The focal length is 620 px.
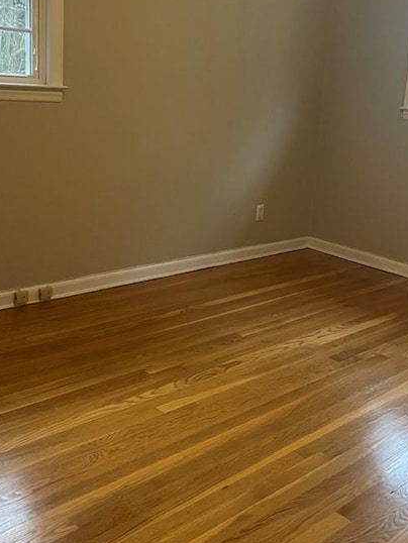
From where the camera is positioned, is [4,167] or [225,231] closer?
[4,167]

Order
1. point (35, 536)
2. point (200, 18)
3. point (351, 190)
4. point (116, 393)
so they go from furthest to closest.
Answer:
point (351, 190) > point (200, 18) > point (116, 393) > point (35, 536)

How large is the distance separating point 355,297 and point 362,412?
147cm

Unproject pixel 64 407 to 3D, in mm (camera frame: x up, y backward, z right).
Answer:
(-538, -2556, -556)

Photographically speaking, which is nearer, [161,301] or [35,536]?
[35,536]

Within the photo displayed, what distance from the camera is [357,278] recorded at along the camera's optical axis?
4.40 meters

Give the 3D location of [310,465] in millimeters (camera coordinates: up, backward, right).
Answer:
(-690, -2267, 381)

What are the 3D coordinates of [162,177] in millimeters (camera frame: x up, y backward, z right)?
(605, -3961, -267)

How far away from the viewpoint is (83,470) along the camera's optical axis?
7.15 ft

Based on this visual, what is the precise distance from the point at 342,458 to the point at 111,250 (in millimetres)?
2055

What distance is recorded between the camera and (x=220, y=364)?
298cm

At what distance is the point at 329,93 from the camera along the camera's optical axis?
4.74 meters

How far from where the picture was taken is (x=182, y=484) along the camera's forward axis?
214 centimetres

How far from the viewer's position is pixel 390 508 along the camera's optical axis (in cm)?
208

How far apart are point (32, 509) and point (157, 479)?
15.9 inches

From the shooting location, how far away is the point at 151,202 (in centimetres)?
396

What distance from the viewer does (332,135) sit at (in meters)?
4.78

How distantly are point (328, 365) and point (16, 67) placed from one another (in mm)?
2201

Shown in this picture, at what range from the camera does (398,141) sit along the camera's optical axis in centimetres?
437

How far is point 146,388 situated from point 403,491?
111cm

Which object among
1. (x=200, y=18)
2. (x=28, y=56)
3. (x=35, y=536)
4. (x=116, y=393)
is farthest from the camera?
(x=200, y=18)

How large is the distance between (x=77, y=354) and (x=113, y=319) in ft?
1.51
